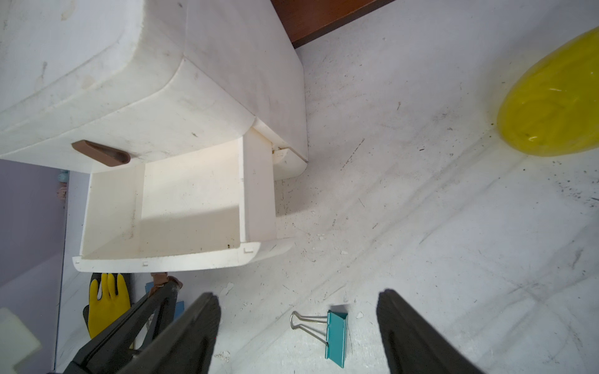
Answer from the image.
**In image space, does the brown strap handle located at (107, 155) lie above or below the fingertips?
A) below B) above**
B)

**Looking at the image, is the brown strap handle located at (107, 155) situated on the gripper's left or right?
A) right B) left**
B)

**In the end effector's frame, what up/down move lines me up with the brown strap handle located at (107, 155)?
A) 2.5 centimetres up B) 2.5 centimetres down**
A)

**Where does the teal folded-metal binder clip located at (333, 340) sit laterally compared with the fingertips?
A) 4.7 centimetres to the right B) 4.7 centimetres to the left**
A)

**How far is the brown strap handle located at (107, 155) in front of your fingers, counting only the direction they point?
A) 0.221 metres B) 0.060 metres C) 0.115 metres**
C)

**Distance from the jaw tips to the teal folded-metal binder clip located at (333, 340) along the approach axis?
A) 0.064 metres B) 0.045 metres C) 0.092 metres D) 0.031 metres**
C)

